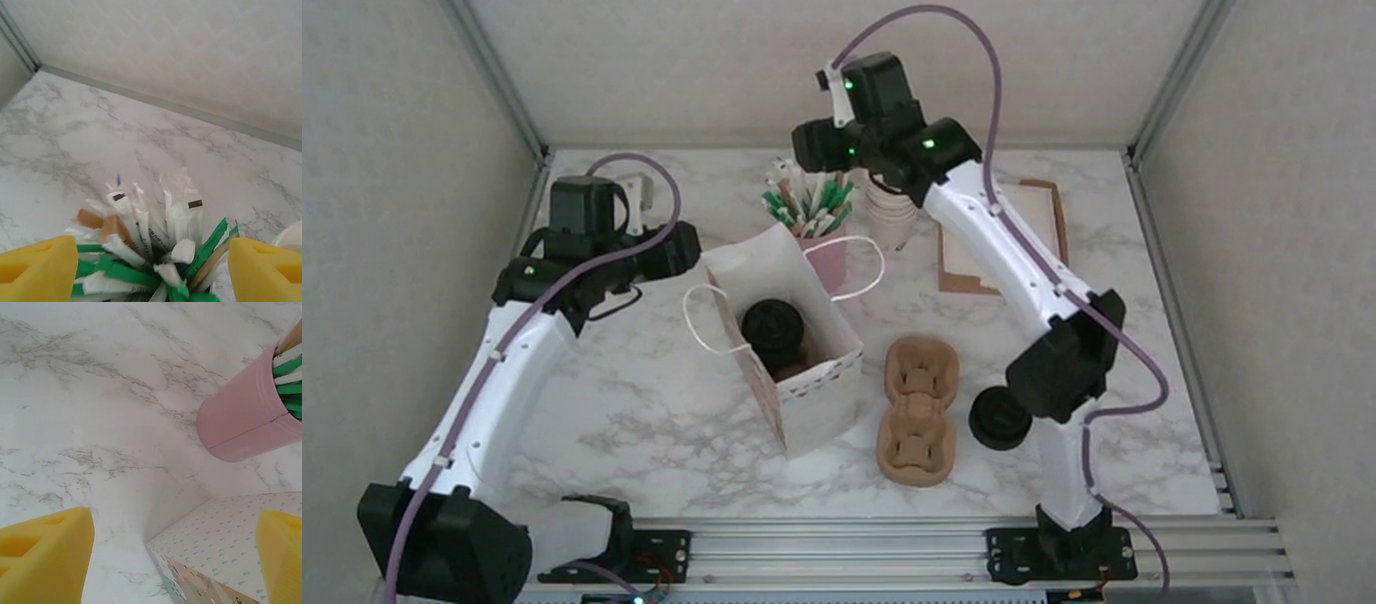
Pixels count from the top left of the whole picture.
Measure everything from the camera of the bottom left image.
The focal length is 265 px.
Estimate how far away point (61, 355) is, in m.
0.33
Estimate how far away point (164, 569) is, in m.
0.28
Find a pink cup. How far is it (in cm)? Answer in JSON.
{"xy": [248, 424], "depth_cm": 27.5}
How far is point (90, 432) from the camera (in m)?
0.32
